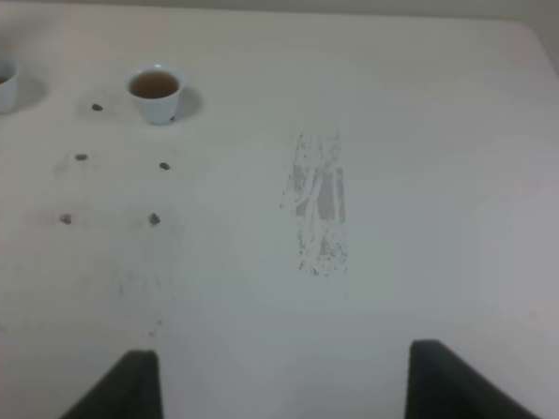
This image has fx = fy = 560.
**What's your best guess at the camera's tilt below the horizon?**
48°

